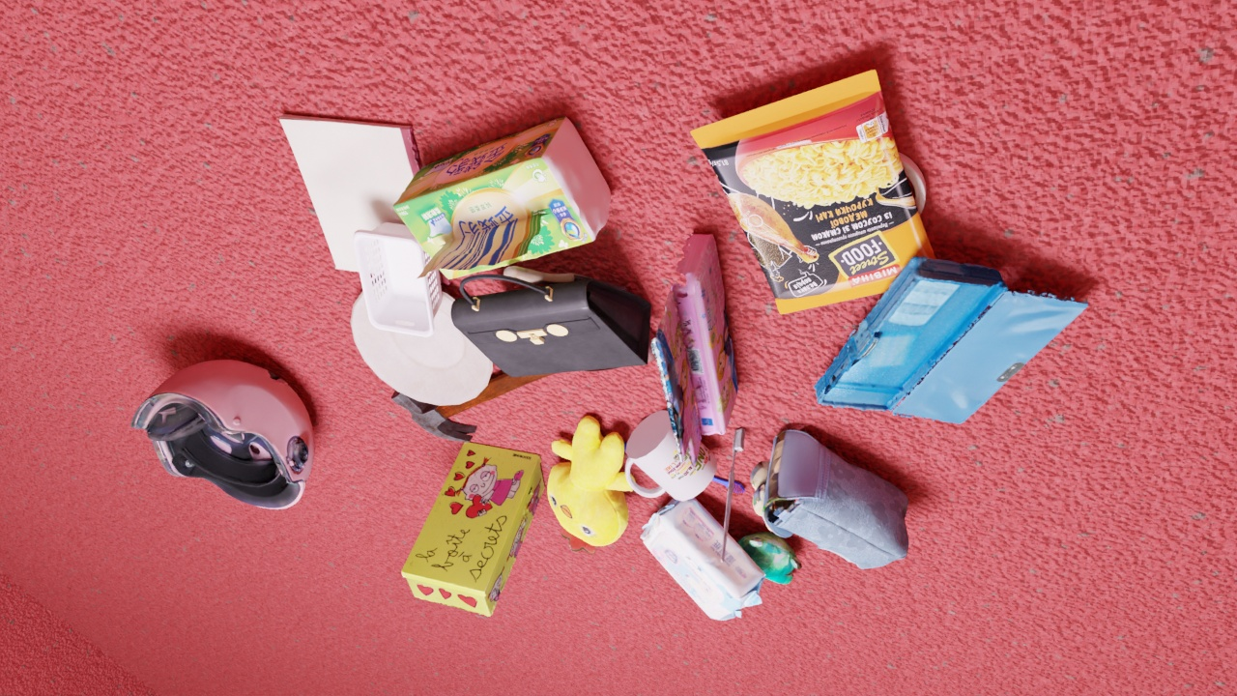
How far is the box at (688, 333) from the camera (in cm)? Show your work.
Edges: (691, 235), (721, 435)
Actual size ≈ 20.8 cm
Apparent size = √((721 − 691)² + (435 − 235)²) = 202 px
Focal length ≈ 890 px
Distance from the camera = focal length × actual size ÷ apparent size = 890 × 20.8 ÷ 202 = 91.6 cm
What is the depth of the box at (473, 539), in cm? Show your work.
Edges: (508, 449), (442, 604)
Actual size ≈ 23.1 cm
Apparent size = √((508 − 442)² + (604 − 449)²) = 168 px
Distance from the camera = focal length × actual size ÷ apparent size = 890 × 23.1 ÷ 168 = 122.4 cm
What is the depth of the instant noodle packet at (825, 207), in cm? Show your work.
Edges: (781, 100), (867, 297)
Actual size ≈ 19.3 cm
Apparent size = √((867 − 781)² + (297 − 100)²) = 215 px
Distance from the camera = focal length × actual size ÷ apparent size = 890 × 19.3 ÷ 215 = 79.9 cm
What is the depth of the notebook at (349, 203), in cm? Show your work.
Edges: (349, 120), (349, 272)
Actual size ≈ 16.9 cm
Apparent size = 272 − 120 = 152 px
Distance from the camera = focal length × actual size ÷ apparent size = 890 × 16.9 ÷ 152 = 99.0 cm
